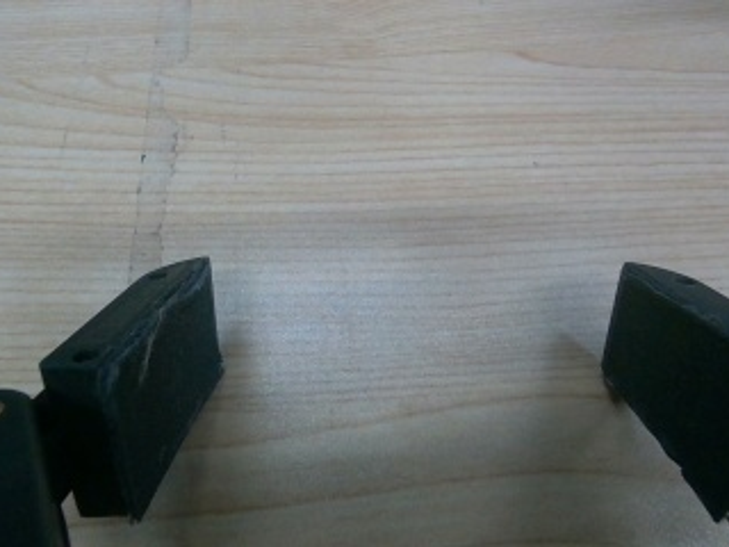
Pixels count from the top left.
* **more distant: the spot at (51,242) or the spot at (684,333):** the spot at (51,242)
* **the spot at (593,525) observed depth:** 89 mm
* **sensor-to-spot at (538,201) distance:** 122 mm
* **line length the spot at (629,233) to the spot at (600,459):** 54 mm
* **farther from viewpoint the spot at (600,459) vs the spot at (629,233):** the spot at (629,233)
